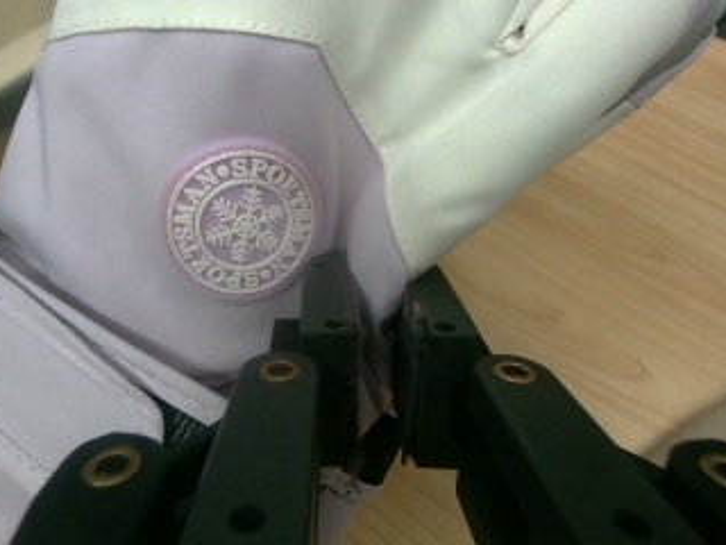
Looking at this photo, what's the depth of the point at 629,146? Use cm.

29.6 centimeters

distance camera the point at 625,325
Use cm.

23.9 centimeters

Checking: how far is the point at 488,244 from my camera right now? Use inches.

10.2 inches

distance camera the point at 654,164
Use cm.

29.0 centimeters

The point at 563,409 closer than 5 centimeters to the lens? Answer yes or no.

no

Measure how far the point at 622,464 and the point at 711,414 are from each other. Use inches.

8.1 inches

